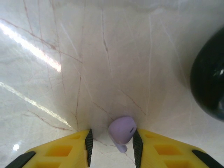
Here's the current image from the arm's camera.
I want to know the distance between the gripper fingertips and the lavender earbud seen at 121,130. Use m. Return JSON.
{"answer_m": 0.015}
